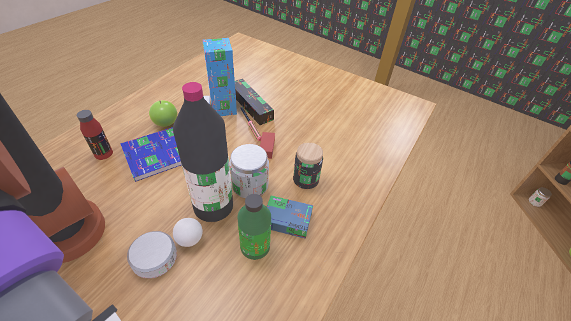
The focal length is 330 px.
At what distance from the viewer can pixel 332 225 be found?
28.21 inches

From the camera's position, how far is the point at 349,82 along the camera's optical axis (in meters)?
1.110

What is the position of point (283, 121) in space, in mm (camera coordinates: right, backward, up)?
(-6, -951, 113)

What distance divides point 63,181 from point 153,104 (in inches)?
13.74

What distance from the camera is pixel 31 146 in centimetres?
47.1

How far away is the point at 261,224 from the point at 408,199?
153.2cm

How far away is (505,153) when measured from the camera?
221.3 centimetres

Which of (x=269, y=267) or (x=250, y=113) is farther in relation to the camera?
(x=250, y=113)

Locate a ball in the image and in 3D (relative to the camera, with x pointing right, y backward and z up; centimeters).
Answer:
[187,232], at (-18.7, -62.8, -13.7)

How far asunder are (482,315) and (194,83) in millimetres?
1614

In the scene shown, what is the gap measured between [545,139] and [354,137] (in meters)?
2.184

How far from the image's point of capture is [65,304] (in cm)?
19.2

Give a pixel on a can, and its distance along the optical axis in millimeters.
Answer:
(151, 254), 611 millimeters

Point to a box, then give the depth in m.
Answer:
(289,216), 0.690 m

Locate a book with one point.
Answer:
(151, 154)

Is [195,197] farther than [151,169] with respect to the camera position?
No

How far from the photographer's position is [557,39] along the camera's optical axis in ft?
7.101

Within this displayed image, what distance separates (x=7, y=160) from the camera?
0.761ft

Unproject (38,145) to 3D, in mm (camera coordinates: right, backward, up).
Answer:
(-1535, -2046, 93)

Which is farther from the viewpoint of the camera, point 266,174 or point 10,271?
point 266,174

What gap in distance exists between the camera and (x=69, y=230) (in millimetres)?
618
